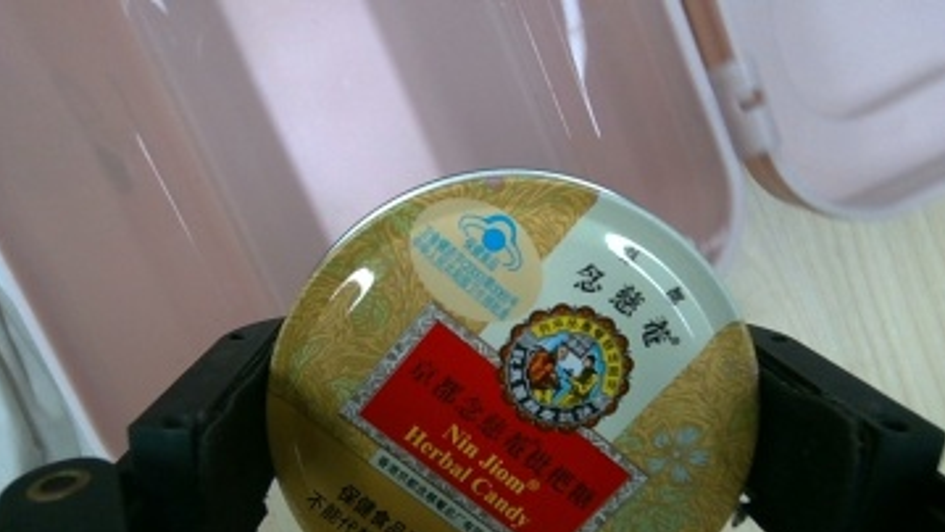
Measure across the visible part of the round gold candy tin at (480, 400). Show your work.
Real span ≈ 6.1 cm
Edges: (269, 400), (754, 400)
Apparent span = 754 - 269 = 485 px
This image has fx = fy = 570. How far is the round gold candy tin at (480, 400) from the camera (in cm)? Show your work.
Distance = focal length * real span / apparent span = 570 * 6.1 / 485 = 7.2 cm
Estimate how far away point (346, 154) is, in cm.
24.3
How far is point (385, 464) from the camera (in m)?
0.072
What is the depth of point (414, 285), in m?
0.067
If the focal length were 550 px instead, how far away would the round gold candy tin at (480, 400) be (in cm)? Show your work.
Distance = focal length * real span / apparent span = 550 * 6.1 / 485 = 6.9 cm
